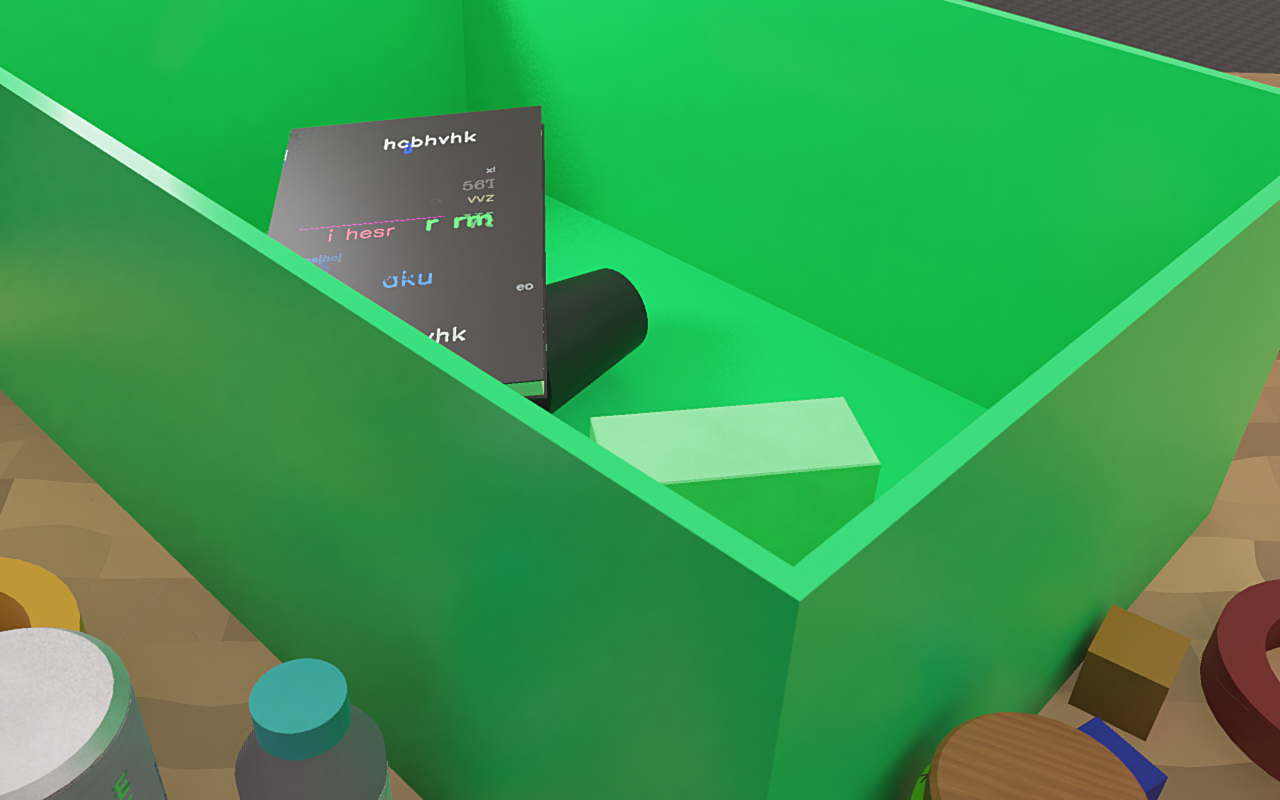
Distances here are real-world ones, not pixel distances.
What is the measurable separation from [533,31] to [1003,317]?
1.269ft

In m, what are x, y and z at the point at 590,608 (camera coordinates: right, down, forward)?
(-0.013, 0.055, 0.314)

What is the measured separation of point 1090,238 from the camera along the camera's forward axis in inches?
23.53

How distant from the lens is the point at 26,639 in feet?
1.239

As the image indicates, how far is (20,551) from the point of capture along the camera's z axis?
565 millimetres

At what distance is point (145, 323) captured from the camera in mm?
461

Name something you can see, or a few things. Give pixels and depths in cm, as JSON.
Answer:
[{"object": "book", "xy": [432, 228], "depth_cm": 64.2}]

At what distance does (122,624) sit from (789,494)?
0.304m

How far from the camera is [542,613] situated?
333 mm

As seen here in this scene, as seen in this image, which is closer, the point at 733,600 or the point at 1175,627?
the point at 733,600

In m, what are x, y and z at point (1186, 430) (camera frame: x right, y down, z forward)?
(0.222, 0.012, 0.480)

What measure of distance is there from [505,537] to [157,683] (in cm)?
25.5

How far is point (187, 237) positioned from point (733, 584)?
0.239 metres

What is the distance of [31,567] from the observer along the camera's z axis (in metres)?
0.490

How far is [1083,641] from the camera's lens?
514 millimetres

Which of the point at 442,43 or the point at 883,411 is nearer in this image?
the point at 883,411

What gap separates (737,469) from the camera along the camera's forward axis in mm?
511
